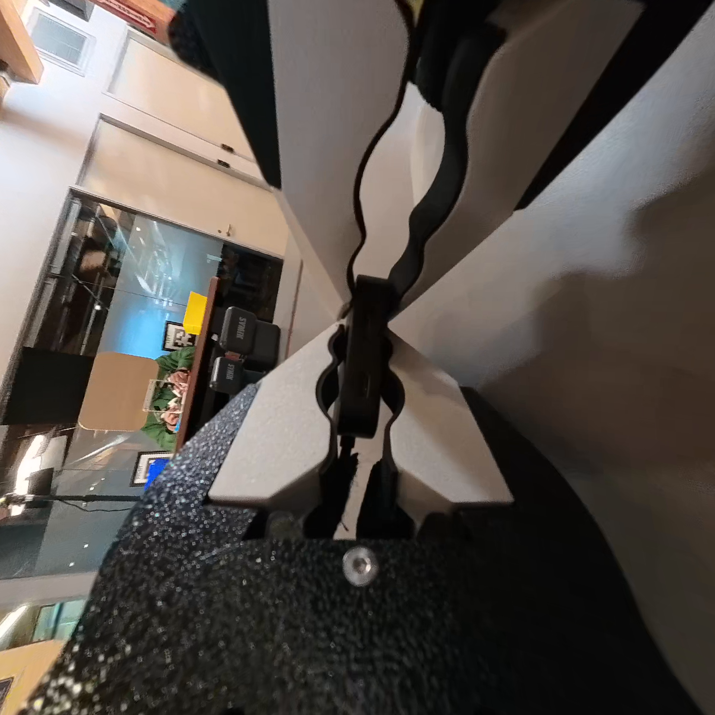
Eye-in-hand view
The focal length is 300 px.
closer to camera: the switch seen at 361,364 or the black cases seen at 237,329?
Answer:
switch
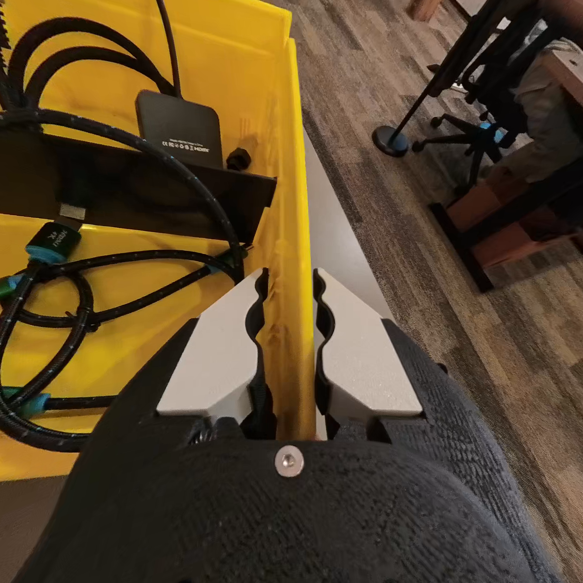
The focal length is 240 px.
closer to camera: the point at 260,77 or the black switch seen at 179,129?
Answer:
black switch seen at 179,129
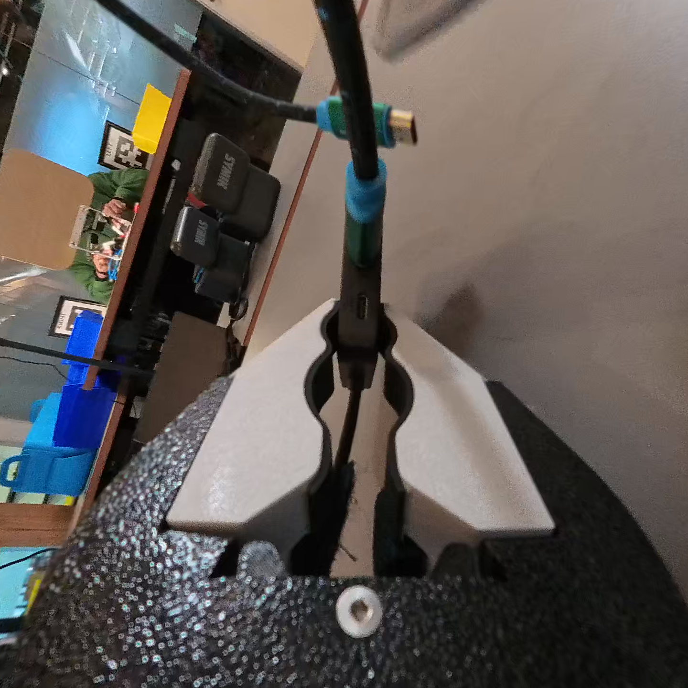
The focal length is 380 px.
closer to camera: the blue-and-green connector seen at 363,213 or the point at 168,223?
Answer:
blue-and-green connector seen at 363,213
